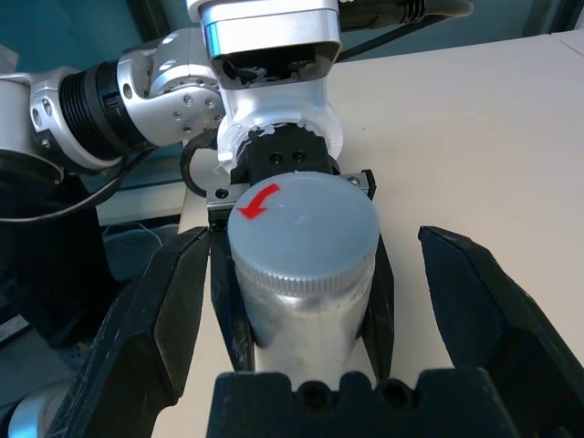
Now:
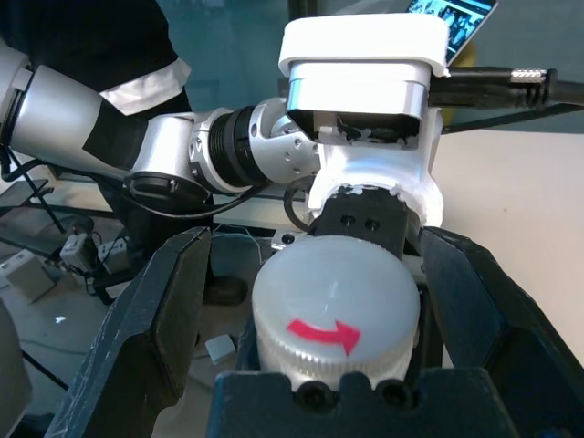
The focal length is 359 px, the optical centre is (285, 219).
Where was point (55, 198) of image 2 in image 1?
out of view
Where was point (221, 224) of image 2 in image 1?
[110, 225]
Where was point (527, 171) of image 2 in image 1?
[389, 98]
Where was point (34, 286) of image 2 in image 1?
out of view
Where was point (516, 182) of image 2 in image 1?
[382, 110]
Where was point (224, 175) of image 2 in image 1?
[93, 151]
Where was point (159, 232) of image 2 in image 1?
[35, 249]
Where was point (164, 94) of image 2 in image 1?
out of view
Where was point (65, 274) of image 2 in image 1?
out of view
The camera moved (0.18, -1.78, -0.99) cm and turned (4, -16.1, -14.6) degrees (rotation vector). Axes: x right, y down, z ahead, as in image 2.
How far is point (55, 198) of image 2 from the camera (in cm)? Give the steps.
Same point in image 1: out of view, so can't triangulate
Depth by eye ≈ 152.9 cm
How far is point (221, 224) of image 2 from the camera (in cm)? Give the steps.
Same point in image 1: (110, 225)
Lens distortion: small
Without the rotation = (110, 225) rotated by (-4, 16.1, 14.6) degrees = (222, 220)
Shift in y = 220 - 224 = -4 px, too small to triangulate
Depth by eye ≈ 145.6 cm
